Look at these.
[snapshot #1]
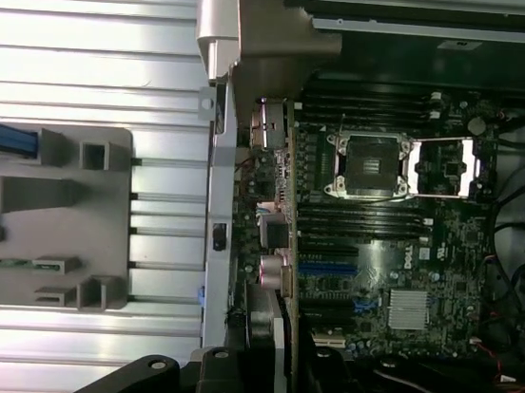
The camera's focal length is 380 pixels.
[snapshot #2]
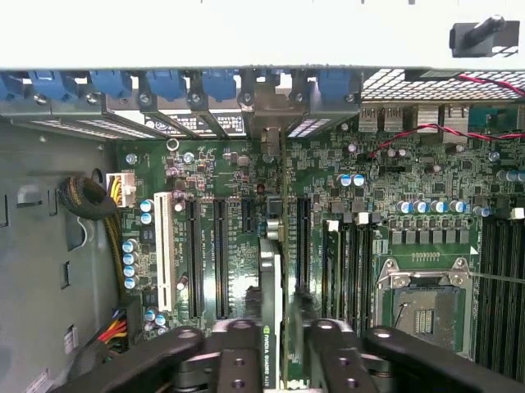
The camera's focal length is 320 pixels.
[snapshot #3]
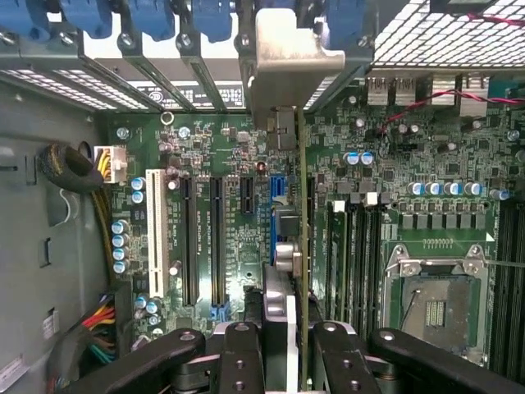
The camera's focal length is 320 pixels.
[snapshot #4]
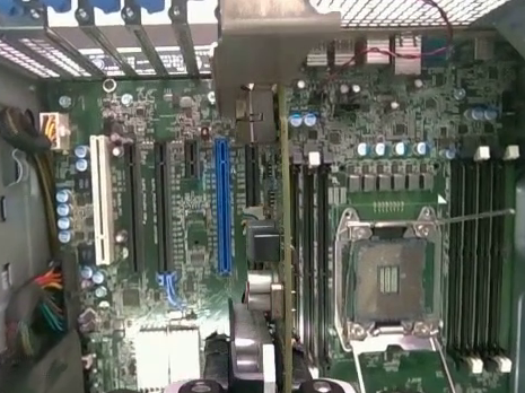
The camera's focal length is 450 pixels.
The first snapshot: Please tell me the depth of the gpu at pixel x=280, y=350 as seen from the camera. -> 11.4 centimetres.
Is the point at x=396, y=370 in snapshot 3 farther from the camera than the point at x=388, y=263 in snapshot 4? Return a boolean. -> False
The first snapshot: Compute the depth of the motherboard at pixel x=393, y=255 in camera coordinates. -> 42.0 centimetres.
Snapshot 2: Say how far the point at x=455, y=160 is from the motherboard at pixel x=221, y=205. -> 17.8 centimetres.
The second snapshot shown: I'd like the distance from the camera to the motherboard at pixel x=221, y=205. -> 23.4 centimetres.
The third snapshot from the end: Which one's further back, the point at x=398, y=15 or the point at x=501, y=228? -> The point at x=501, y=228.
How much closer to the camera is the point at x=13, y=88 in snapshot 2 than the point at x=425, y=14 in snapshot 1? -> 14.9 centimetres.
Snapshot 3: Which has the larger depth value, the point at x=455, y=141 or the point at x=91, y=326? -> The point at x=455, y=141.
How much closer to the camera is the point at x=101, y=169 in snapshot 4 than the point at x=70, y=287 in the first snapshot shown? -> 12.7 centimetres.
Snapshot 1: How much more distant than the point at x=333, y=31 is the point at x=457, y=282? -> 15.6 centimetres.
